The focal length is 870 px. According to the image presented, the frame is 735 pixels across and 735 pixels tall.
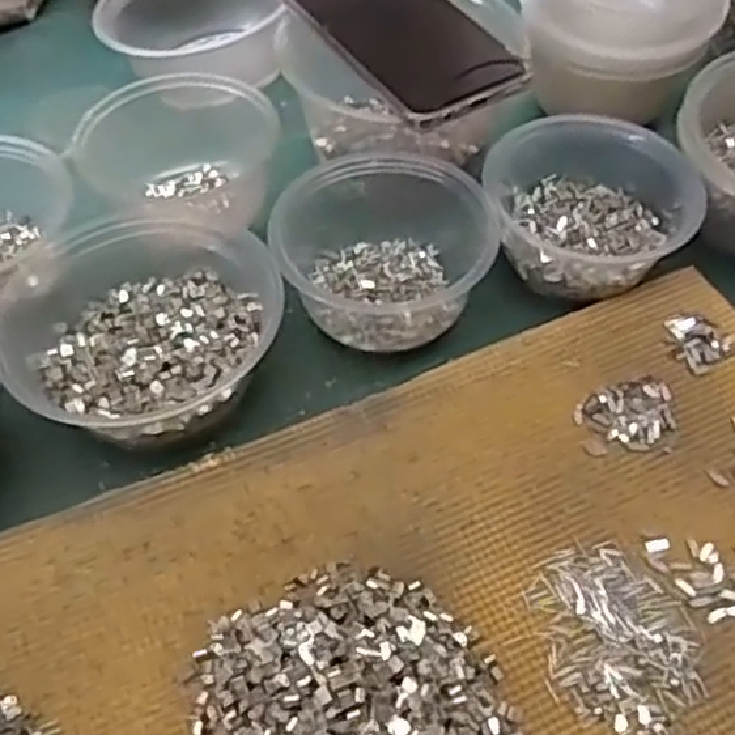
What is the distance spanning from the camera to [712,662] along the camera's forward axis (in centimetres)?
35.3

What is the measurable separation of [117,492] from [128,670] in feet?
0.286

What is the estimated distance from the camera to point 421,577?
14.93 inches

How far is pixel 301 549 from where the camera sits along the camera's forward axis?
39.3cm

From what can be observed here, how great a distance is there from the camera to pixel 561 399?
0.437 m

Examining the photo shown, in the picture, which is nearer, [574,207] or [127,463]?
[127,463]

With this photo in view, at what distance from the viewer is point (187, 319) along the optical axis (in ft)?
1.462

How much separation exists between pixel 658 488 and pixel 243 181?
31.3 cm

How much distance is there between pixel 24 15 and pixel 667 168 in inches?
19.13

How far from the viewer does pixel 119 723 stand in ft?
1.128

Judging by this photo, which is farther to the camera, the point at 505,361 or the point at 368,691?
the point at 505,361

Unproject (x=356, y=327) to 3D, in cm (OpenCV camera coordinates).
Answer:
(-0.6, -2.1, 46.1)

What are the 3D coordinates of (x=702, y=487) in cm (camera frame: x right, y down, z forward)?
(15.6, 5.6, 40.5)

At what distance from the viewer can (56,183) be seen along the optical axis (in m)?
0.481

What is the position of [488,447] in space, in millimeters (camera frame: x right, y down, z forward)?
(59, 39, 423)

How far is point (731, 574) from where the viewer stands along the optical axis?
1.234ft

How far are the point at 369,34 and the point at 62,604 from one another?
333mm

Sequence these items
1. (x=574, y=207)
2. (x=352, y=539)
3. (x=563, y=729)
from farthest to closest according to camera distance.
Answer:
(x=574, y=207) → (x=352, y=539) → (x=563, y=729)

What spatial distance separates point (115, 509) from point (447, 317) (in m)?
0.197

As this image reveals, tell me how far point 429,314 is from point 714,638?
209 millimetres

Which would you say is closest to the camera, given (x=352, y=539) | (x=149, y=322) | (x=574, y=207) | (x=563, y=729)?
(x=563, y=729)

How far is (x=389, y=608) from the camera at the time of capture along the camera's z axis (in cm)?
36.5
